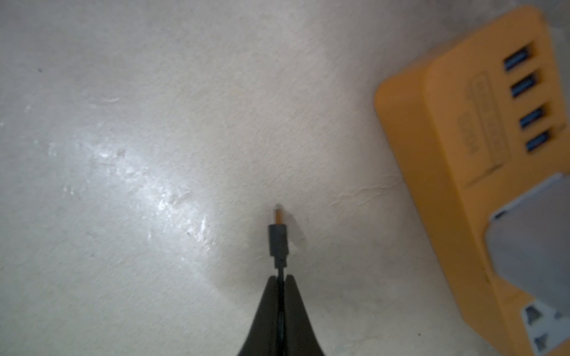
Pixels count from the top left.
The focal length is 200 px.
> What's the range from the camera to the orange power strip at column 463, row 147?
That's 76 mm.
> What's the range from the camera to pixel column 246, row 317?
That's 115 mm.
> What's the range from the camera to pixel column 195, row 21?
That's 82 mm.
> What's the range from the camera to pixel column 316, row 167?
That's 100 mm.
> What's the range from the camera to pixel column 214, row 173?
That's 95 mm.
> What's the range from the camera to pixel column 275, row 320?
That's 69 mm.
